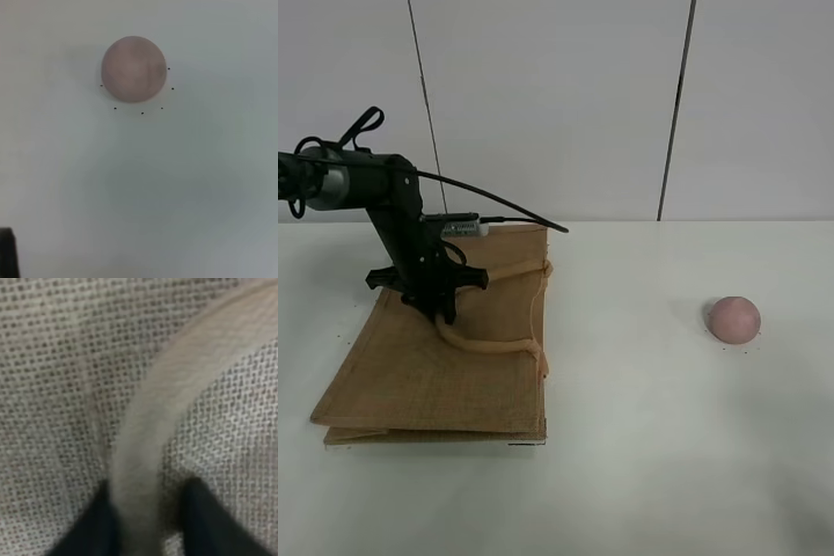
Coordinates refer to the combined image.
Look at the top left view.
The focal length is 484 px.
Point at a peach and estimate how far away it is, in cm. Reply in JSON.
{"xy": [135, 67], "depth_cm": 46.8}
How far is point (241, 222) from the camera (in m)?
0.42
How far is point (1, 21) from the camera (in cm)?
57.7
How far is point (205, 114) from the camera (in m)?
0.50
